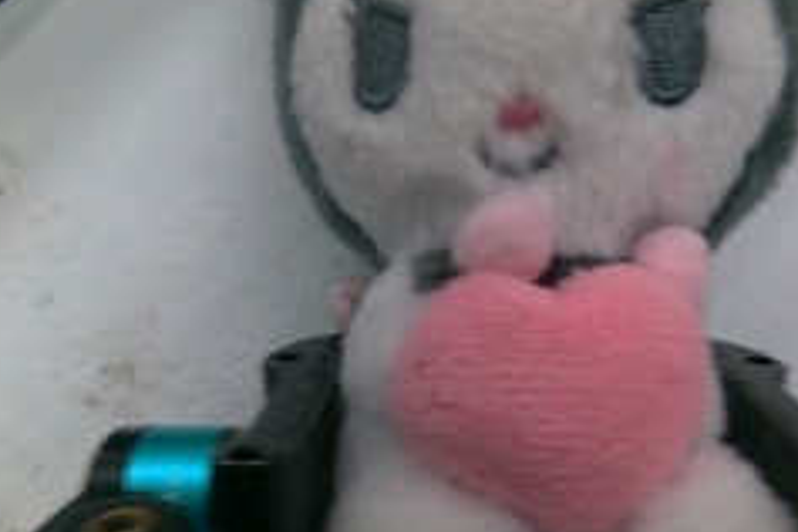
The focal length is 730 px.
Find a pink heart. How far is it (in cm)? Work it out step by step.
Location: (550, 395)
Edges: (487, 497), (624, 265)
Size in the image = sqrt((624 - 487)**2 + (497 - 265)**2) = 269 px
True size ~ 2.4 cm
Distance from the camera = focal length * true size / size in the image = 730 * 2.4 / 269 = 6.5 cm
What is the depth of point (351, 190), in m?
0.079
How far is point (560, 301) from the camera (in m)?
0.065
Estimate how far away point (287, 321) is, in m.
0.119
